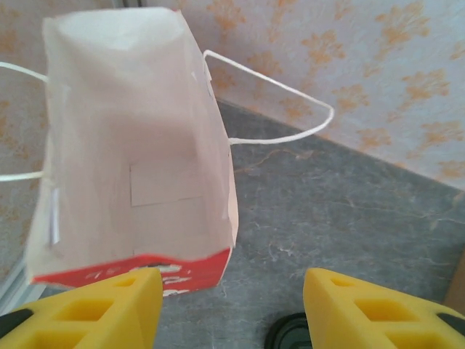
- How far ahead of your fingertips is the gift bag at (138,192), counting only the way the gripper faces? No need to be exact.
- Approx. 12 inches
- The gift bag at (138,192) right of the gripper? Answer yes or no.
- No
